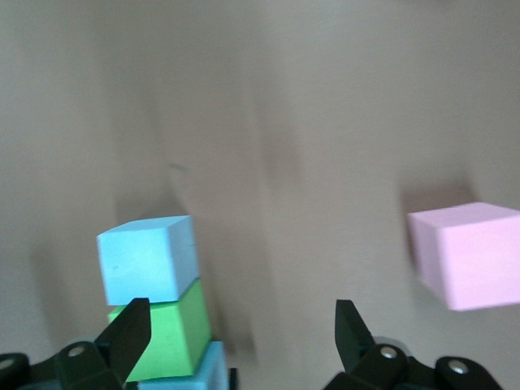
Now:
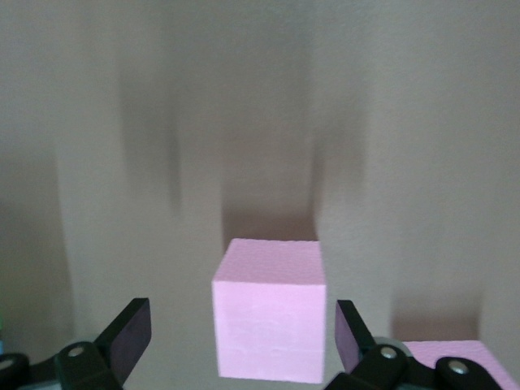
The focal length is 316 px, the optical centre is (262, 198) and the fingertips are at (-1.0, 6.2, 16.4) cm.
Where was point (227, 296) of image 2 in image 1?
[452, 239]
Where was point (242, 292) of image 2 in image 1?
[463, 232]
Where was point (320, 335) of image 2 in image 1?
out of view
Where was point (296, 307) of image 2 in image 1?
[507, 236]
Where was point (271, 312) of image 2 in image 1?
[489, 244]
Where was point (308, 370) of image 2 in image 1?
out of view
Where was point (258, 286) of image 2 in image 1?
[475, 225]
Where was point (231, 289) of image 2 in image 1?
[455, 232]
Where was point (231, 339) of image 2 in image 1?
[461, 274]
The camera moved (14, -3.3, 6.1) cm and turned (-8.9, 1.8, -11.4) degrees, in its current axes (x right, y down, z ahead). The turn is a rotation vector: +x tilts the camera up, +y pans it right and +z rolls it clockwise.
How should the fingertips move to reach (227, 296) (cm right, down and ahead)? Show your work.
Same point in image 1: (452, 239)
Lens distortion: small
Corrected for the turn = (452, 239) rotated by (8.9, -1.8, 11.4) degrees = (429, 224)
Disparity in x = 429 - 227 = 202 px
Pixels from centre = 429 - 262 = 167 px
Depth = (focal length × move right - pixels from centre × move ahead) / disparity = (316 × 14 - 167 × 6.1) / 202 = (4424 - 1018.7) / 202 = 3405.3 / 202 = 16.9 cm
Right of the camera = (x - centre x) × depth / focal length = (227 - 262) × 16.9 / 316 = -1.9 cm
Down from the camera = (y - centre y) × depth / focal length = (296 - 198) × 16.9 / 316 = 5.2 cm
Offset = (right, down, depth) - fingertips = (-1.9, 5.2, 16.9) - (-1.0, 6.2, 16.4) = (-0.9, -1.0, 0.5) cm
Between the fingers? yes
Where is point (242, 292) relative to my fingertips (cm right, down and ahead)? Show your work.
Same point in image 1: (463, 232)
Lens distortion: small
Corrected for the turn = (463, 232) rotated by (8.9, -1.8, 11.4) degrees = (441, 220)
Disparity in x = 441 - 242 = 199 px
Pixels from centre = 441 - 262 = 179 px
Depth = (focal length × move right - pixels from centre × move ahead) / disparity = (316 × 14 - 179 × 6.1) / 199 = (4424 - 1091.9) / 199 = 3332.1 / 199 = 16.7 cm
Right of the camera = (x - centre x) × depth / focal length = (242 - 262) × 16.7 / 316 = -1.1 cm
Down from the camera = (y - centre y) × depth / focal length = (292 - 198) × 16.7 / 316 = 5.0 cm
Offset = (right, down, depth) - fingertips = (-1.1, 5.0, 16.7) - (-1.0, 6.2, 16.4) = (-0.1, -1.2, 0.3) cm
Between the fingers? maybe
